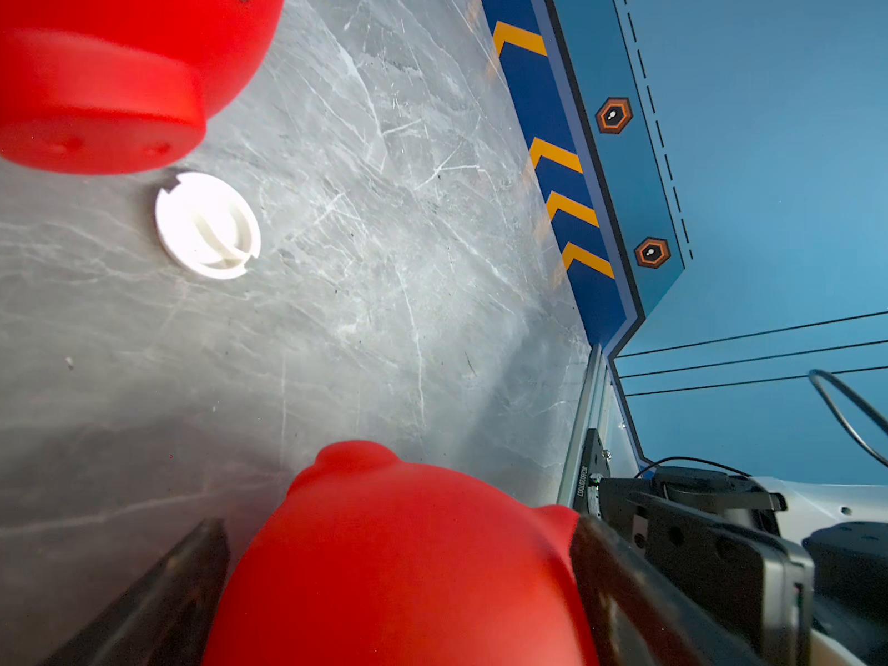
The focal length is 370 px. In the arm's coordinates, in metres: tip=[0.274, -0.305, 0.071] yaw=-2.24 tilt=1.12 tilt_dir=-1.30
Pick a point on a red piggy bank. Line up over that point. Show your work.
Red piggy bank: pixel (397, 565)
Where the gripper would land: (402, 538)
Offset right in the image ≈ -0.019 m
Offset up in the image ≈ -0.001 m
Image right, in the arm's axes = (cos(yaw), sin(yaw)) = (cos(-2.24), sin(-2.24)) = (-0.620, -0.784)
Image up, in the arm's axes = (-sin(yaw), cos(yaw)) = (0.784, -0.620)
Move = offset right × image right + offset up × image up = -0.019 × (-0.620, -0.784) + (-0.001) × (0.784, -0.620) = (0.011, 0.016) m
New position = tip + move = (0.274, -0.305) + (0.011, 0.016) = (0.285, -0.289) m
Length of the move = √(0.011² + 0.016²) = 0.019 m
Lined up before moving (within 0.02 m)? 0.019 < 0.02, so yes
